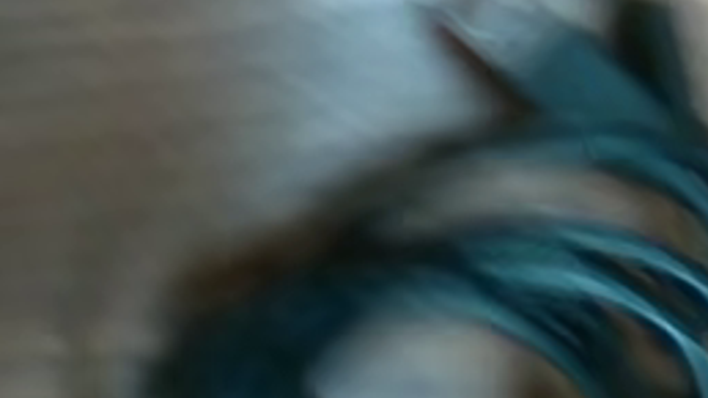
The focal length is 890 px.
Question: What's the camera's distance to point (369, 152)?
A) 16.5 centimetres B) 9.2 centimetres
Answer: A) 16.5 centimetres

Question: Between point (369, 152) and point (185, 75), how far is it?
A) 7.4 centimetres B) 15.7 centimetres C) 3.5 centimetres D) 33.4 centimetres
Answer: C) 3.5 centimetres

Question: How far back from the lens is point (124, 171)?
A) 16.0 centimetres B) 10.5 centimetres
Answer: A) 16.0 centimetres

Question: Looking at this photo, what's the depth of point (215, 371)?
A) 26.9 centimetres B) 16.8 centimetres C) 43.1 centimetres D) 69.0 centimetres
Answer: B) 16.8 centimetres

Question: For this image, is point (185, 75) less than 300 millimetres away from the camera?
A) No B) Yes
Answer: B) Yes

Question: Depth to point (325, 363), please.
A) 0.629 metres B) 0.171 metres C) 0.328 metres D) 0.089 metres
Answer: B) 0.171 metres

